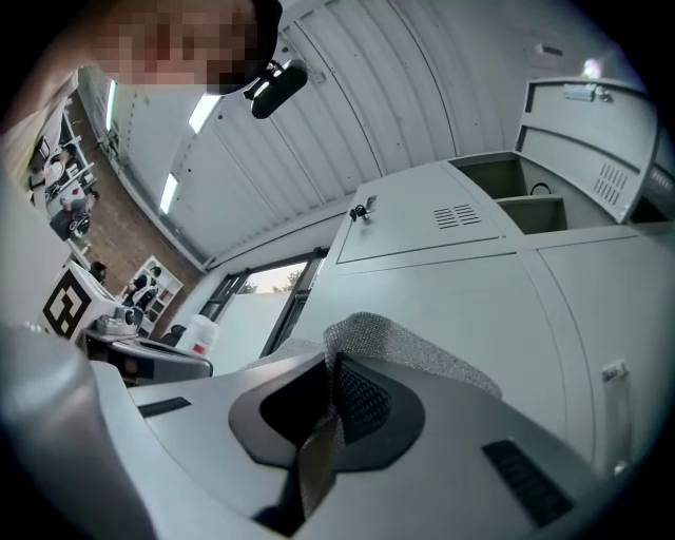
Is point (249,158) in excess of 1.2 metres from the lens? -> Yep.
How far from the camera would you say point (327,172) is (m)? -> 1.53
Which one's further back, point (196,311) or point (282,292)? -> point (196,311)
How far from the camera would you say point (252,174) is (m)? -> 1.71
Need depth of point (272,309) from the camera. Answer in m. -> 1.61
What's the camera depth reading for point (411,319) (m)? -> 0.15
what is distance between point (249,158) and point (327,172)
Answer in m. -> 1.02
